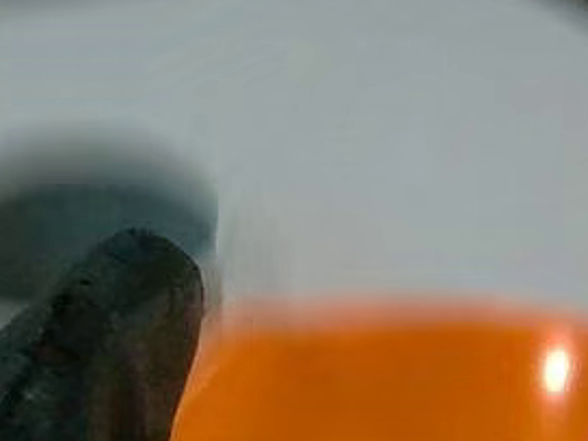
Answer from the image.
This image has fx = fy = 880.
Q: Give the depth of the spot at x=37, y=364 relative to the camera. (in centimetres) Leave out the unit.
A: 7.3
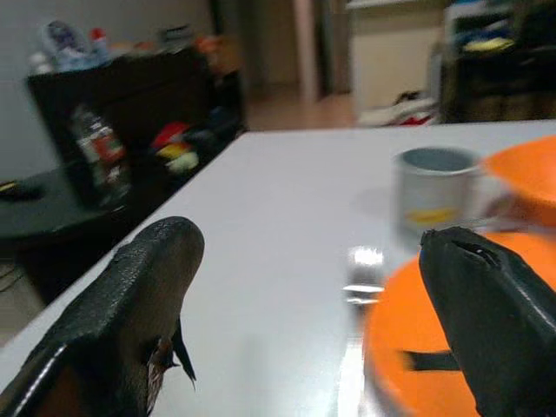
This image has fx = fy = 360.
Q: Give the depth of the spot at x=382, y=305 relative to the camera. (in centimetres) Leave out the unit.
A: 26.0
